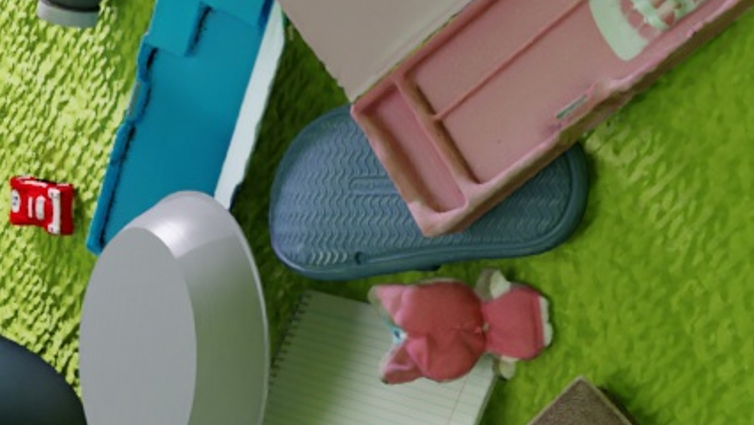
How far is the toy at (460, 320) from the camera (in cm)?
91.8
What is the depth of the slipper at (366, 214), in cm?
93.1
